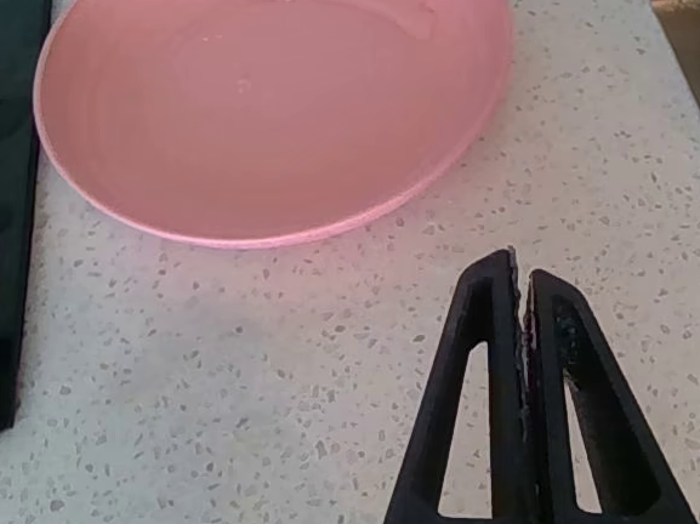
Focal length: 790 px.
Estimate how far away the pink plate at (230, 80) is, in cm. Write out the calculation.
True span ~ 20.2 cm
Edge pixels: (36, 119), (511, 24)
Span in pixels = sqrt((511 - 36)**2 + (119 - 24)**2) = 484 px
Distance from the camera = focal length * true span / span in pixels = 790 * 20.2 / 484 = 33.0 cm
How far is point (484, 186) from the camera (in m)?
0.323
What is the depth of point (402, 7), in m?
0.370
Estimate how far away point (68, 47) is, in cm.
35.0
